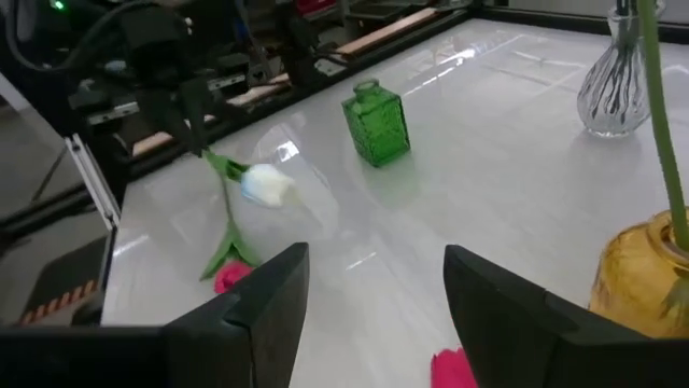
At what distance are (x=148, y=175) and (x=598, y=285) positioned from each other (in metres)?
0.622

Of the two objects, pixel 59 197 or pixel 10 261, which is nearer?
pixel 59 197

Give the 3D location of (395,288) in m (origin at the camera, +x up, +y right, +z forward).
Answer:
(-0.075, 0.040, 0.280)

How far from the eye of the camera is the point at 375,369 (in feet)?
0.776

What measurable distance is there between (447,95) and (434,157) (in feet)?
0.484

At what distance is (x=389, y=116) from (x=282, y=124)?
25.0cm

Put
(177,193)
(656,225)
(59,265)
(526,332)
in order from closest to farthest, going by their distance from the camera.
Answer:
1. (526,332)
2. (656,225)
3. (177,193)
4. (59,265)

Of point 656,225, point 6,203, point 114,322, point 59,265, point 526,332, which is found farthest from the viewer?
point 6,203

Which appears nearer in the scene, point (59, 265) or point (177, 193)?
point (177, 193)

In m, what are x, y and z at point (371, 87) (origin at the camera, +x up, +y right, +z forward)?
(0.118, 0.028, 0.380)

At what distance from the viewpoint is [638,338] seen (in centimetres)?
5.7

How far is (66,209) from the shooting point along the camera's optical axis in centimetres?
55.9

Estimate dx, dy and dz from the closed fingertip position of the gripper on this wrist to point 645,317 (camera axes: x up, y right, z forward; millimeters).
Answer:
(-36, 123, 45)

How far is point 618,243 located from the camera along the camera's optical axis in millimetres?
169

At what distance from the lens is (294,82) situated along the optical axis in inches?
25.02

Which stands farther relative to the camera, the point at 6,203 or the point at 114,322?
the point at 6,203

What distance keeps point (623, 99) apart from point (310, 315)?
1.084ft

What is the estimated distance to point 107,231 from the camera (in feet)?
1.614

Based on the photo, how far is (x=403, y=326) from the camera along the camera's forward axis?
0.254 meters

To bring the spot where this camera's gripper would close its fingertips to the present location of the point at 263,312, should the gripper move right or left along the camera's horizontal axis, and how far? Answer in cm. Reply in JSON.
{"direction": "left", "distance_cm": 2.6}

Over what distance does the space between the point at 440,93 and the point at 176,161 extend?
0.447 m

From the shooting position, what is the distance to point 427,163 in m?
0.389

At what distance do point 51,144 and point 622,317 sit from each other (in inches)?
202.29

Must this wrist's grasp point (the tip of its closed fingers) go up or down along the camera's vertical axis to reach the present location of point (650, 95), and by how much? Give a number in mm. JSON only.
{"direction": "up", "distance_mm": 57}

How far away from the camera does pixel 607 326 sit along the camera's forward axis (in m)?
0.060

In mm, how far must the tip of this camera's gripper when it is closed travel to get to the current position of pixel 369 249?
212

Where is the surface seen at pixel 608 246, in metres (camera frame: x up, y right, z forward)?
(-0.025, 0.132, 0.174)
